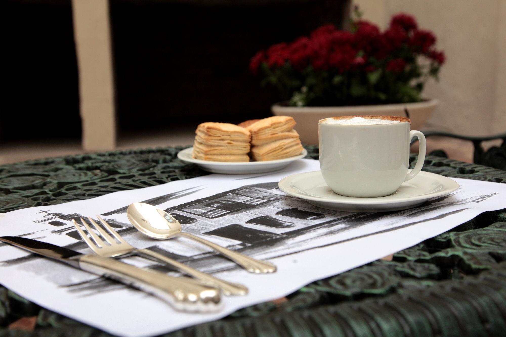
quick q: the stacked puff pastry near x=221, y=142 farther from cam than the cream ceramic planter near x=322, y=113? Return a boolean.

False

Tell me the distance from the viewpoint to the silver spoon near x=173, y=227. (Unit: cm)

It's roughly 51.6cm from the lens.

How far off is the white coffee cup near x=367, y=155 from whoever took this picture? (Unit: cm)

Approximately 56.4cm.

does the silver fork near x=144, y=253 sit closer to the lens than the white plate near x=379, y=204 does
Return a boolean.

True

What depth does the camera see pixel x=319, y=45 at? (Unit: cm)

Estimated at 154.9cm.

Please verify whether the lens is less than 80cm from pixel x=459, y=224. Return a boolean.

True

